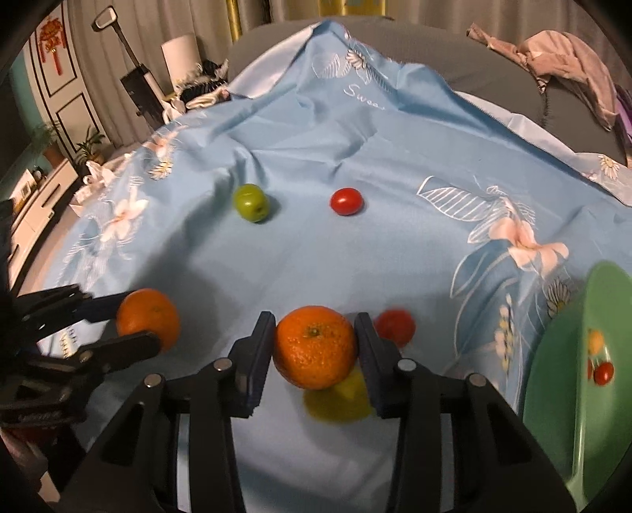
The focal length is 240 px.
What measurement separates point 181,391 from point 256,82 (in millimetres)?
612

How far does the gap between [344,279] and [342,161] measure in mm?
117

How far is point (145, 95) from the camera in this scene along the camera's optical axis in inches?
31.50

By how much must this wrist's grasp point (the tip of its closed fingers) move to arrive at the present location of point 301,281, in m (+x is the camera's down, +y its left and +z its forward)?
(-0.018, 0.014, 0.061)

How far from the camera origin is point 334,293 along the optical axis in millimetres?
182

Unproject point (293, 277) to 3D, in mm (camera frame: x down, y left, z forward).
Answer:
(16, 19, 192)

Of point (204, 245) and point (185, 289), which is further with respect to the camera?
point (204, 245)

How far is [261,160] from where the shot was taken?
255 millimetres

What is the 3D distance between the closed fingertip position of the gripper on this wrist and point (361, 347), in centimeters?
3.4

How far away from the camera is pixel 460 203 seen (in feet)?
0.631

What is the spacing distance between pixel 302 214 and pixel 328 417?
17.8cm

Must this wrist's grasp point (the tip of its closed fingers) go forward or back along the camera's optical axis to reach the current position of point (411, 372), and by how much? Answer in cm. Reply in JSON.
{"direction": "back", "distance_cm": 5.8}

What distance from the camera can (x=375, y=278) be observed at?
18.7 centimetres

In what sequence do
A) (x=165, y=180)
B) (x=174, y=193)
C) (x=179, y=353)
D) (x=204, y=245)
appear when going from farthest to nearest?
(x=165, y=180)
(x=174, y=193)
(x=204, y=245)
(x=179, y=353)

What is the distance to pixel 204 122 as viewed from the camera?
0.374 meters

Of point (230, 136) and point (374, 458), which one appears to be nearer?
point (374, 458)

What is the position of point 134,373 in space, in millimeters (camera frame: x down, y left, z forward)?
(96, 150, 140)

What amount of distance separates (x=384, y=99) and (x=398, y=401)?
1.606 ft

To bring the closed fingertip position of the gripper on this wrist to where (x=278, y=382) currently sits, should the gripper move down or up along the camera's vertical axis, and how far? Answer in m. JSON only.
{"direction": "down", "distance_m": 0.047}

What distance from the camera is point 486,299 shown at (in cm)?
14.3

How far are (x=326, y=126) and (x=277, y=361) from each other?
0.276m

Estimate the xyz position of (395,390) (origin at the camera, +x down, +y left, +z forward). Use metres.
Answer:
(0.044, -0.026, 0.068)

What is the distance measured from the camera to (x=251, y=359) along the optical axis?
0.264ft

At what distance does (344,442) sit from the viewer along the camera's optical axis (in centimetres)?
11.7

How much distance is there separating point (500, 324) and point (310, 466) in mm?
150

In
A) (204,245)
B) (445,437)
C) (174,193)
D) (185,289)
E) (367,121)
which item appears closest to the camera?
(445,437)

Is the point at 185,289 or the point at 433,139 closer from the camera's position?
the point at 185,289
